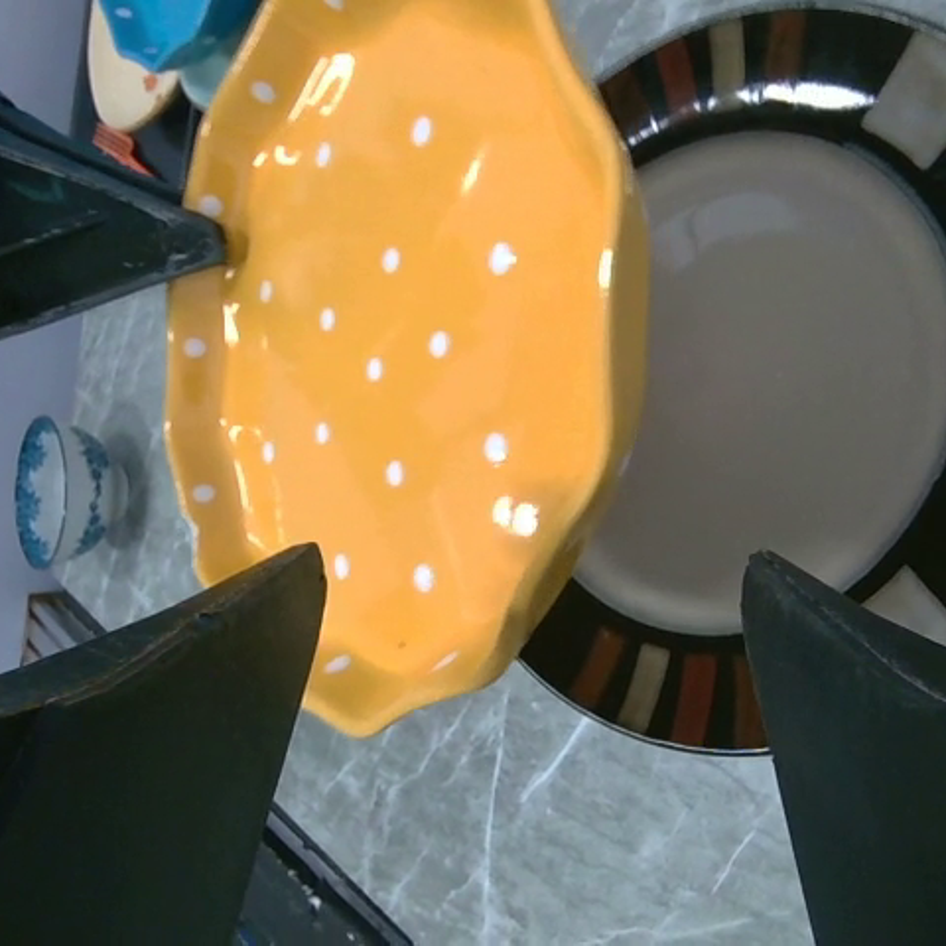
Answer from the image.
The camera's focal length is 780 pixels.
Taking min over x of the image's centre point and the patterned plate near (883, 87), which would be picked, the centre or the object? the centre
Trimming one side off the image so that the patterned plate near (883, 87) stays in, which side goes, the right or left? left
